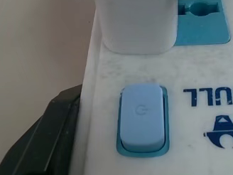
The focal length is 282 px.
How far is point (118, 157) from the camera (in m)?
0.070
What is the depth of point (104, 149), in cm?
7.1
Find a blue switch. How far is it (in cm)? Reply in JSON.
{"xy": [142, 119], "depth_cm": 7.2}
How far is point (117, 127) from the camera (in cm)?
7.4
